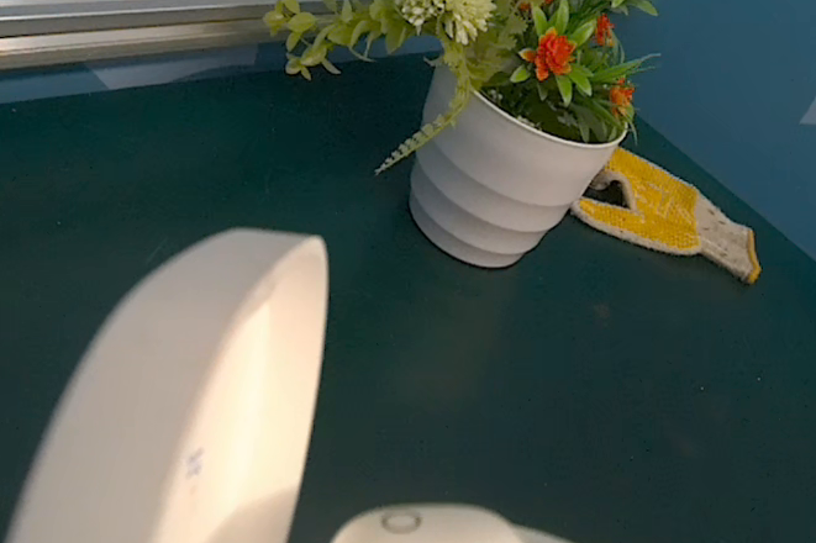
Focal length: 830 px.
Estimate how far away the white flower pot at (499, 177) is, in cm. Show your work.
Physical size: about 9.3 cm
Edges: (449, 129), (559, 219)
Size in the image = sqrt((559 - 449)^2 + (219 - 129)^2) = 142 px
Depth = focal length * physical size / size in the image = 830 * 9.3 / 142 = 54.4 cm
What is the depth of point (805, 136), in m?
0.804
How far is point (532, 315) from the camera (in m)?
0.544
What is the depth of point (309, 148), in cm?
58.5
